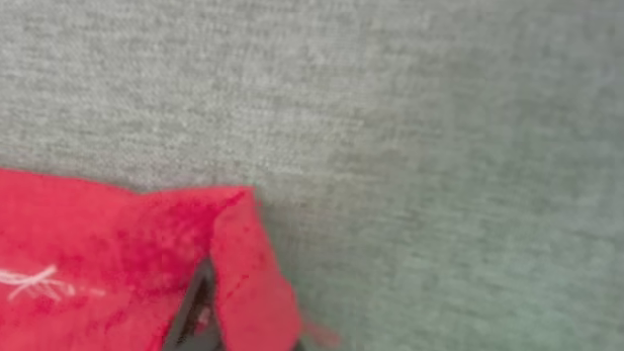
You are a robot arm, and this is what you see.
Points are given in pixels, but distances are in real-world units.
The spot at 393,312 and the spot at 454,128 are 0.033 m apart.
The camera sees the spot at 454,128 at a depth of 0.091 m.
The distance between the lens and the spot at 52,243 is 0.089 m.
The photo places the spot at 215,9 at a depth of 0.094 m.
